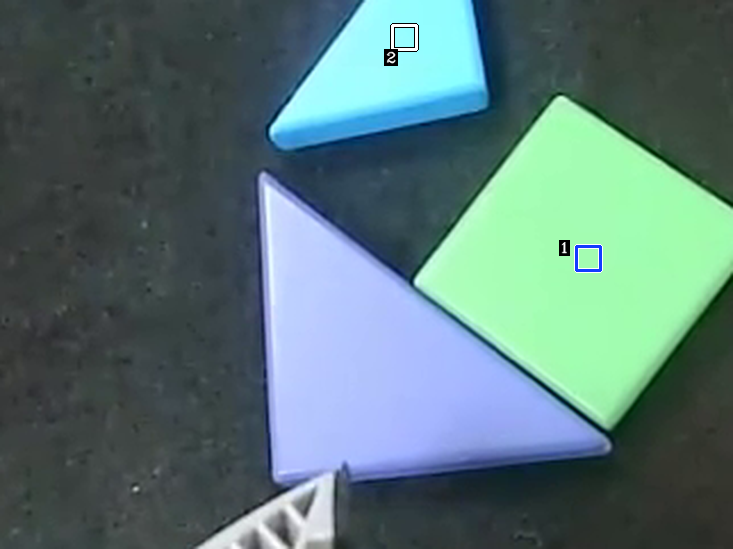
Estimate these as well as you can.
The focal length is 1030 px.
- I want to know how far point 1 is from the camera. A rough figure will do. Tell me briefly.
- The camera is separated from point 1 by 14 cm.
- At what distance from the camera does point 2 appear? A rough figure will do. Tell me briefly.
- Looking through the camera, point 2 is about 16 cm away.
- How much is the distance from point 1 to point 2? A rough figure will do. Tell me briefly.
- A straight line from point 1 to point 2 would be 4 cm long.
